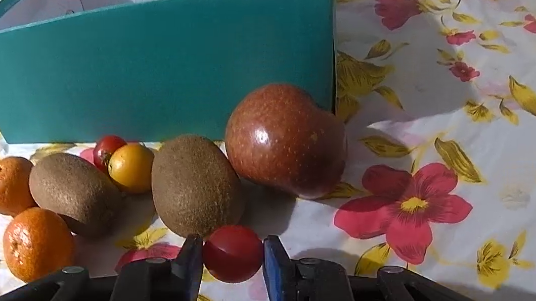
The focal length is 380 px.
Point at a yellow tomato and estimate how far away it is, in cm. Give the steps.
Location: (129, 165)
Endpoints: (128, 192), (132, 142)
Apparent size = √((132 − 128)² + (192 − 142)²) = 50 px
Actual size ≈ 3.1 cm
Distance = focal length × actual size ÷ apparent size = 380 × 3.1 ÷ 50 = 23.6 cm
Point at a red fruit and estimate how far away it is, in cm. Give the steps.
Location: (232, 249)
Endpoints: (233, 225), (233, 282)
Apparent size = 282 − 225 = 57 px
Actual size ≈ 2.0 cm
Distance = focal length × actual size ÷ apparent size = 380 × 2.0 ÷ 57 = 13.3 cm
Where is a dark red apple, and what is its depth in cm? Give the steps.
Location: (283, 142)
Endpoints: (229, 118), (345, 158)
Apparent size = √((345 − 229)² + (158 − 118)²) = 123 px
Actual size ≈ 6.4 cm
Distance = focal length × actual size ÷ apparent size = 380 × 6.4 ÷ 123 = 19.8 cm
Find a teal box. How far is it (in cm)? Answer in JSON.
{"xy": [145, 40], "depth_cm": 20.8}
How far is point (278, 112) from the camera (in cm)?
18.4
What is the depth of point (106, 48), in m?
0.216
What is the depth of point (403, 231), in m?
0.191
